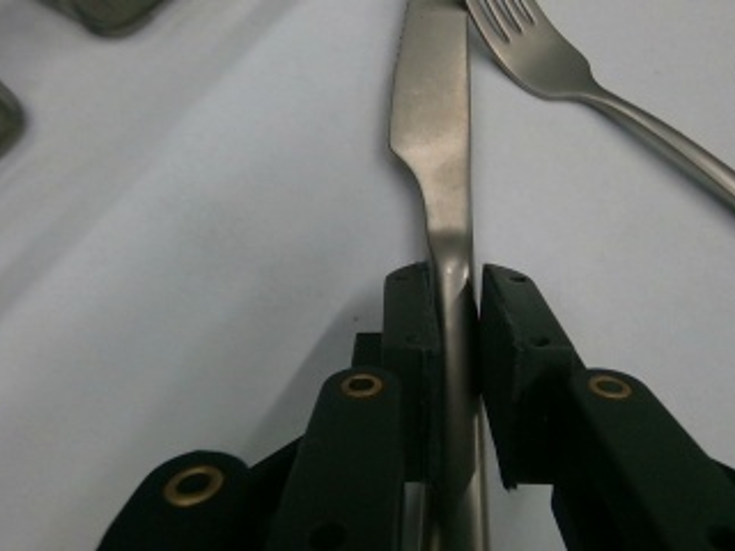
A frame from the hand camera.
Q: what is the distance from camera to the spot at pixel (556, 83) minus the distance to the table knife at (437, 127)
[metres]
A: 0.025
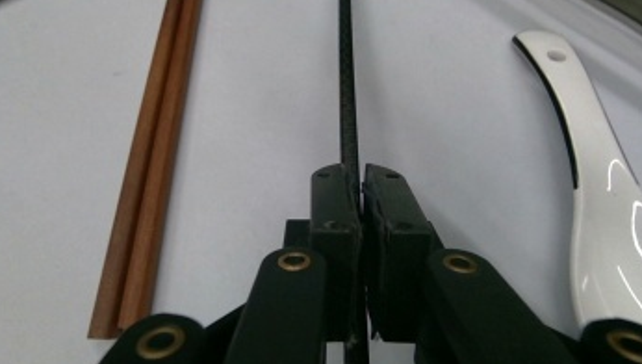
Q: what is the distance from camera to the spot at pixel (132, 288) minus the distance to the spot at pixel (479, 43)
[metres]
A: -0.030
